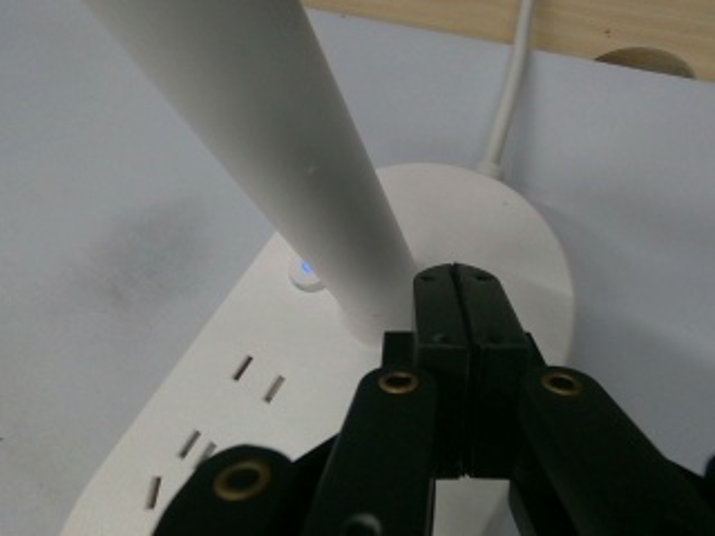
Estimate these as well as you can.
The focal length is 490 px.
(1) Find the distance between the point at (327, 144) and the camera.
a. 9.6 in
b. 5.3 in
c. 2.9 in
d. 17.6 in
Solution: c. 2.9 in
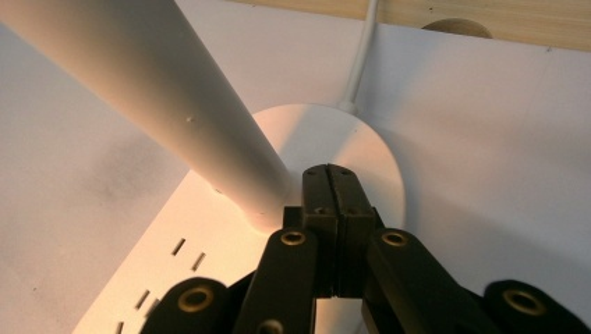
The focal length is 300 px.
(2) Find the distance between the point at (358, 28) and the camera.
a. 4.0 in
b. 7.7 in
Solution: b. 7.7 in
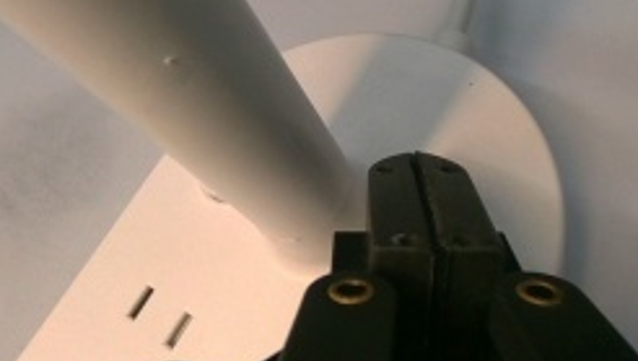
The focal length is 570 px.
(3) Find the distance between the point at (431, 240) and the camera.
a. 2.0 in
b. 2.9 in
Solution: b. 2.9 in
